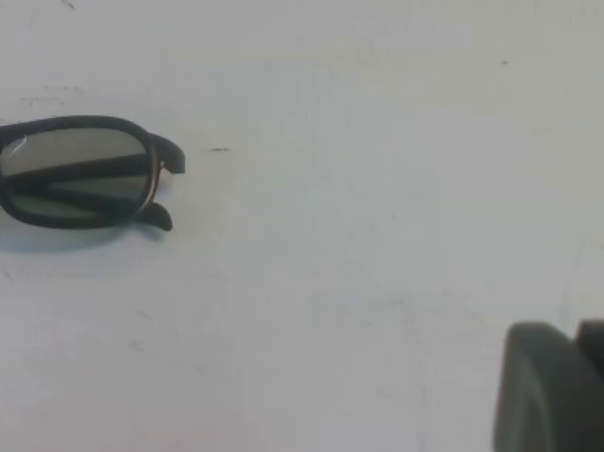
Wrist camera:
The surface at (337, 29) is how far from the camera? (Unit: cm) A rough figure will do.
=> around 46 centimetres
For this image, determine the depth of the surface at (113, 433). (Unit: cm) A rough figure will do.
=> around 27 centimetres
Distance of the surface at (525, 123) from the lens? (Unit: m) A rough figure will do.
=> around 0.40 metres
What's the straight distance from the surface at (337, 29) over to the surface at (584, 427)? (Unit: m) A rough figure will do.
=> around 0.39 metres
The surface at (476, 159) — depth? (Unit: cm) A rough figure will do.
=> around 38 centimetres
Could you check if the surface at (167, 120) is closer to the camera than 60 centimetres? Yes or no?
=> yes
